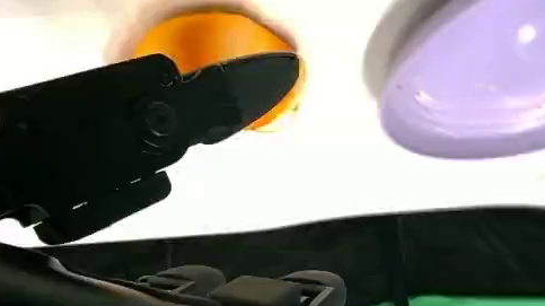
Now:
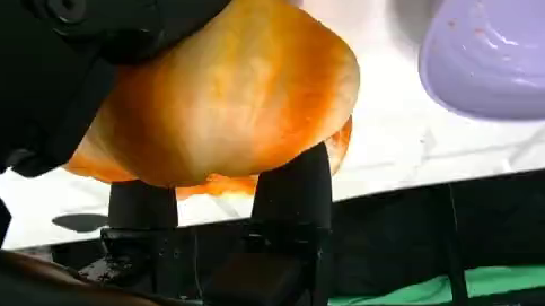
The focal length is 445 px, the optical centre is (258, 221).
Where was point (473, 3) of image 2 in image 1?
[414, 76]
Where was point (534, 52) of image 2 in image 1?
[455, 111]
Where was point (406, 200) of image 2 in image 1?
[361, 233]
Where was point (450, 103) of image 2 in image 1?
[400, 142]
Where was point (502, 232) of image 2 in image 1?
[442, 266]
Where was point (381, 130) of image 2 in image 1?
[347, 161]
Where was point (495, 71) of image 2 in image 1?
[429, 122]
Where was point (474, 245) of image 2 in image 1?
[418, 276]
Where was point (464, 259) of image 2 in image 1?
[409, 288]
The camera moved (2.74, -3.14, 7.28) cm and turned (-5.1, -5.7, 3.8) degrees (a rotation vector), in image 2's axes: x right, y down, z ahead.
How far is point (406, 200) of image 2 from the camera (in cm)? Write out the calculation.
Same point in image 1: (361, 233)
Lens distortion: small
Corrected for the turn = (361, 233) rotated by (5.1, 5.7, -3.8) degrees = (408, 185)
Disparity in y = 185 - 200 = -15 px
Pixels from centre = 185 - 221 = -36 px
Depth = (focal length * move down - pixels from centre * move ahead) / disparity = (445 * (-3.14) - (-36) * 7.28) / (-15) = (-1397.3 - (-262.08)) / (-15) = -1135.22 / (-15) = 75.7 cm
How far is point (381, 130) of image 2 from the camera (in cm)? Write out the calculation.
Same point in image 1: (347, 161)
Lens distortion: small
Corrected for the turn = (347, 161) rotated by (5.1, 5.7, -3.8) degrees = (390, 110)
Disparity in y = 110 - 130 = -20 px
Pixels from centre = 110 - 221 = -111 px
Depth = (focal length * move down - pixels from centre * move ahead) / disparity = (445 * (-3.14) - (-111) * 7.28) / (-20) = (-1397.3 - (-808.08)) / (-20) = -589.22 / (-20) = 29.5 cm
